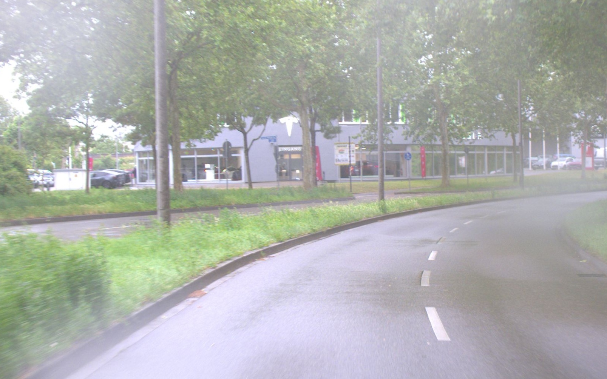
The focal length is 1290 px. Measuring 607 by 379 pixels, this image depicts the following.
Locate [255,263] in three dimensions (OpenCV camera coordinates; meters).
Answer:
(-0.82, 1.25, 21.98)

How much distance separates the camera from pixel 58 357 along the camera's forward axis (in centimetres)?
961

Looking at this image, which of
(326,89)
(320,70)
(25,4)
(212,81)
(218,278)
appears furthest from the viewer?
(326,89)

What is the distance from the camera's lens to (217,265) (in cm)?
1900

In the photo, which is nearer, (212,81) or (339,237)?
(339,237)

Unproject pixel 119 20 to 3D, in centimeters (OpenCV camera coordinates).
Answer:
(-572, -524, 4034)

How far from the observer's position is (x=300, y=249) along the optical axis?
27431mm

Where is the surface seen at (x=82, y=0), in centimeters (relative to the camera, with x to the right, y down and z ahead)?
(-720, -611, 4208)

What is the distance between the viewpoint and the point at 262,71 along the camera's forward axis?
58766 millimetres

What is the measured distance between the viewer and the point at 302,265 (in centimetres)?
2245

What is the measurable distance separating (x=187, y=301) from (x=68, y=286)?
4907 millimetres

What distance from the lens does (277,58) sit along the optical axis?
60.3m

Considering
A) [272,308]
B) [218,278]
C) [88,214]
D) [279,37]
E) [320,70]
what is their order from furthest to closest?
[320,70]
[279,37]
[88,214]
[218,278]
[272,308]

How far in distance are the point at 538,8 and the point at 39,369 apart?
24712 millimetres

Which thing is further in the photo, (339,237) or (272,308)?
(339,237)

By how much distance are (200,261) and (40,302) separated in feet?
25.5

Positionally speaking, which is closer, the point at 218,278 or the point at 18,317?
the point at 18,317

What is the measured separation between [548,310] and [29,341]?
26.6 feet

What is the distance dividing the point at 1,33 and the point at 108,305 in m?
27.5

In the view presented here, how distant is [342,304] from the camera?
15914mm

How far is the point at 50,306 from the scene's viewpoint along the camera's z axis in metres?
10.1

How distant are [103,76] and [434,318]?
3395 centimetres

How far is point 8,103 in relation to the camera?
4141cm
